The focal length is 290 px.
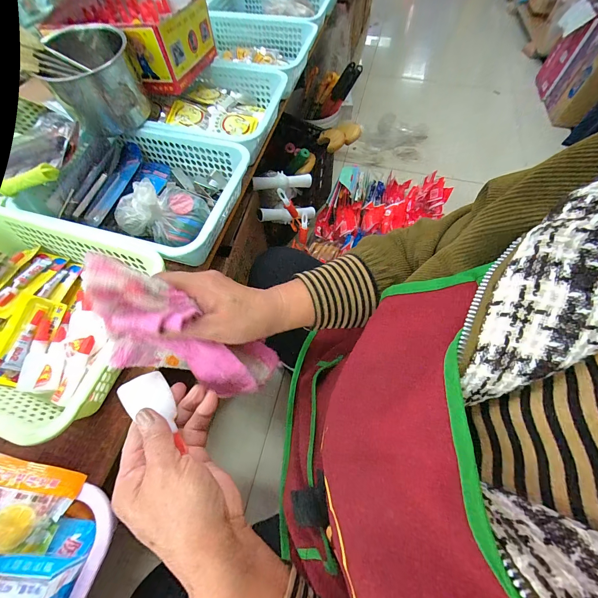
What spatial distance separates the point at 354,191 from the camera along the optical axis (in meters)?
0.763

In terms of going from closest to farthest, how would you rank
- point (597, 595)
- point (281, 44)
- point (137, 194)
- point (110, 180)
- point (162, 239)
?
point (597, 595)
point (137, 194)
point (162, 239)
point (110, 180)
point (281, 44)

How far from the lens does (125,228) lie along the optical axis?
0.473m

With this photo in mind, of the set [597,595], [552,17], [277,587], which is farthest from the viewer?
[552,17]

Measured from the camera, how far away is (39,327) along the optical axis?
1.372 ft

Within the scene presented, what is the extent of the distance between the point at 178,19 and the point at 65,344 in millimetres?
611

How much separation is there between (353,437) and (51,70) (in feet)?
2.335

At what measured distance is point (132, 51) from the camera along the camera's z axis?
0.531 m

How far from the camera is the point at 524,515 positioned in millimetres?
126

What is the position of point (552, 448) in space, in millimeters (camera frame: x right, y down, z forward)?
(121, 71, 143)

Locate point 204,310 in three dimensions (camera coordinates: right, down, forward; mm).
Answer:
(-91, 10, 283)

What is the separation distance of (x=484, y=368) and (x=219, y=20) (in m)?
1.125

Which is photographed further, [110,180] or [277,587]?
[110,180]

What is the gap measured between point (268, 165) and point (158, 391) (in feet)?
2.531

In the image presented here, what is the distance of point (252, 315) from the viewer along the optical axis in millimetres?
291

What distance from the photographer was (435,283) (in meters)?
0.214

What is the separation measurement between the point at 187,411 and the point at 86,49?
0.638 metres

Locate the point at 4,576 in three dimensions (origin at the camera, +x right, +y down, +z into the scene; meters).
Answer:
(-0.241, 0.226, 0.254)

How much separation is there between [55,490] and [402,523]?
1.041 feet

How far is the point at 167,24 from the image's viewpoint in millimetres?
508

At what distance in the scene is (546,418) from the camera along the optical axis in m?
0.148

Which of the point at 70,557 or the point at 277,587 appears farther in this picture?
the point at 70,557

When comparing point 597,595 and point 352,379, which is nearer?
point 597,595
